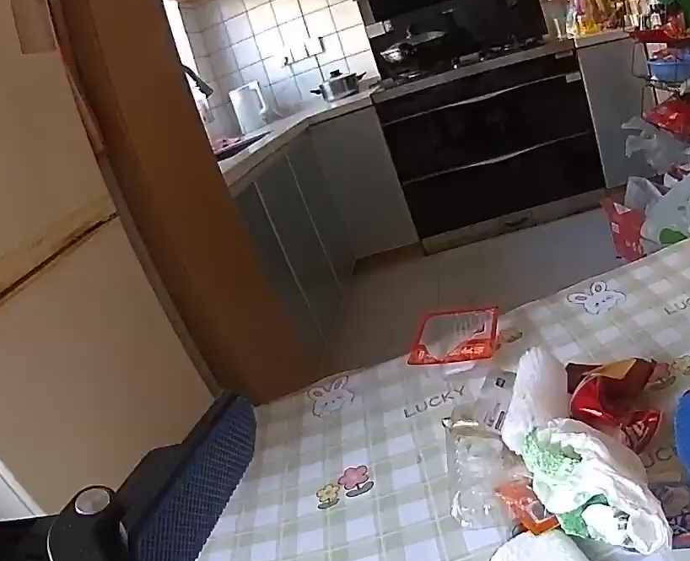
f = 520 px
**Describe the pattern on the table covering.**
It has a pale checked pattern with cartoon rabbits, flowers and printed lettering.

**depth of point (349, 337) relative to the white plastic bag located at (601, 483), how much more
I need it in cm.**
The offset in depth of point (349, 337) relative to the white plastic bag located at (601, 483) is 167 centimeters.

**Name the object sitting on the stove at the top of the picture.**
A wok or frying pan

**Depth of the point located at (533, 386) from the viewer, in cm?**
Seen from the camera, the point located at (533, 386) lies at a depth of 50 centimeters.

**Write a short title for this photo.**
Messy table beside a kitchen

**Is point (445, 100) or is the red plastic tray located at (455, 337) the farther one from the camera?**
Measured from the camera, the farther of point (445, 100) and the red plastic tray located at (455, 337) is point (445, 100).

